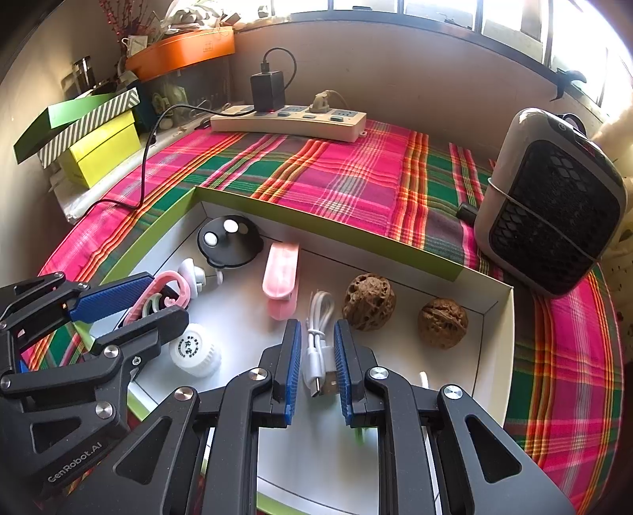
Imagine walking toward the camera from a point far beyond both objects along its line of sight. Which would you reach second, the pink plastic clip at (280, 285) or the cream power strip? Return JSON. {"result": "the pink plastic clip"}
Pushing the white round bottle cap at (194, 353) rightward: does that bring it nearer the image centre? Return JSON. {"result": "yes"}
Is the white round bottle cap at (194, 353) the wrong answer to 'which is more to the left in this image, the white round bottle cap at (194, 353) or the cream power strip?'
Return JSON. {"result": "no"}
If the camera were focused on the pink plastic clip, would switching to the cream power strip mean focusing farther away? Return JSON. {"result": "yes"}
